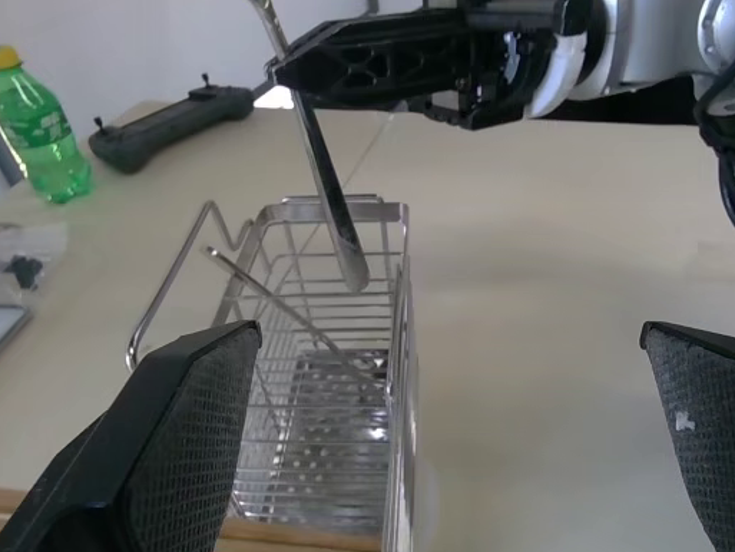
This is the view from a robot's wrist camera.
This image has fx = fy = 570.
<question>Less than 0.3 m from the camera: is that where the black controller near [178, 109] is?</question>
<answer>no</answer>
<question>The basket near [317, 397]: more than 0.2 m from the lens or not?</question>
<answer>yes</answer>
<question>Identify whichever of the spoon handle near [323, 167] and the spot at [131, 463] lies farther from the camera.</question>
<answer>The spoon handle near [323, 167] lies farther out.</answer>
